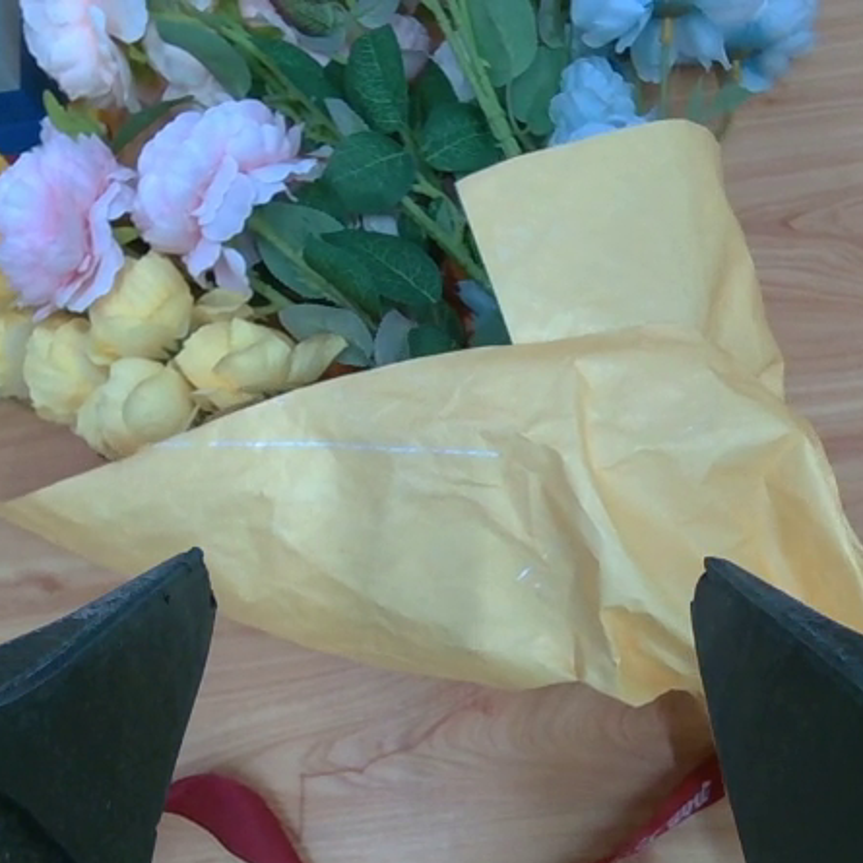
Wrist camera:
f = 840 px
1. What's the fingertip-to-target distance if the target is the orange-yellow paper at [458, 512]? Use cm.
9.9
